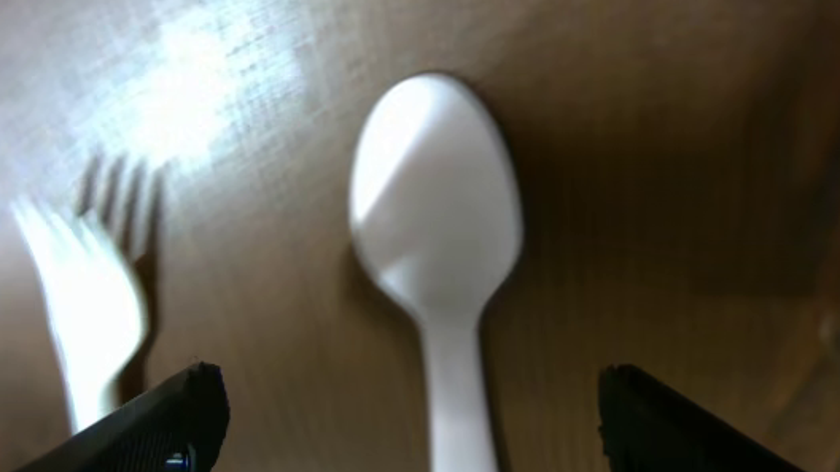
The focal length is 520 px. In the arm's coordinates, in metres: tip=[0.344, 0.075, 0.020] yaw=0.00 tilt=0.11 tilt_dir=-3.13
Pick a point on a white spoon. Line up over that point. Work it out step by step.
White spoon: at (436, 220)
Spot straight below the gripper: (416, 293)
Offset right in the image ≈ 0.004 m
Offset up in the image ≈ 0.021 m
Image right, in the arm's axes = (cos(yaw), sin(yaw)) = (cos(0.00), sin(0.00)) = (1.000, 0.000)
Image up, in the arm's axes = (-sin(yaw), cos(yaw)) = (0.000, 1.000)
Move = offset right * image right + offset up * image up = 0.004 * (1.000, 0.000) + 0.021 * (0.000, 1.000) = (0.004, 0.021) m
Target = tip + move = (0.344, 0.075) + (0.004, 0.021) = (0.348, 0.096) m
Length of the move = sqrt(0.004^2 + 0.021^2) = 0.021 m
Already lined up (within 0.02 m)? 0.021 >= 0.02, so no
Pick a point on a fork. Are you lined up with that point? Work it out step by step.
Fork: at (96, 266)
Spot straight below the gripper: (416, 293)
Offset right in the image ≈ -0.084 m
Offset up in the image ≈ 0.000 m
Image right, in the arm's axes = (cos(yaw), sin(yaw)) = (cos(0.00), sin(0.00)) = (1.000, 0.000)
Image up, in the arm's axes = (-sin(yaw), cos(yaw)) = (0.000, 1.000)
Move = offset right * image right + offset up * image up = -0.084 * (1.000, 0.000) + 0.000 * (0.000, 1.000) = (-0.084, 0.000) m
Target = tip + move = (0.344, 0.075) + (-0.084, 0.000) = (0.260, 0.075) m
Length of the move = sqrt((-0.084)^2 + 0.000^2) = 0.084 m
Lined up (within 0.02 m)? 0.084 >= 0.02, so no
